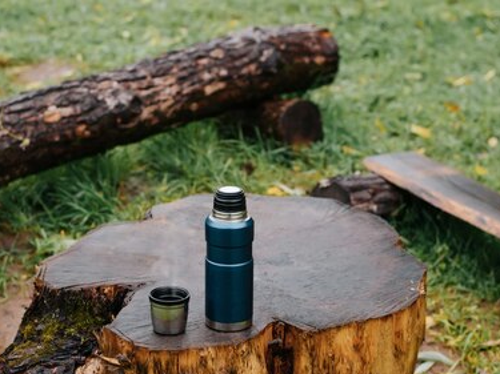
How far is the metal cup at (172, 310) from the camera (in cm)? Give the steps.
Edges: (169, 285), (169, 336)
Actual size across the line of sight ≈ 13.7 cm
Size in pixels = 336 - 285 = 51 px
Focal length ≈ 930 px
Distance = focal length · actual size / size in pixels = 930 · 13.7 / 51 = 249.8 cm
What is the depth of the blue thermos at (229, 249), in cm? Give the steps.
Edges: (229, 185), (229, 332)
Actual size across the line of sight ≈ 39.2 cm
Size in pixels = 332 - 185 = 147 px
Distance = focal length · actual size / size in pixels = 930 · 39.2 / 147 = 248.0 cm
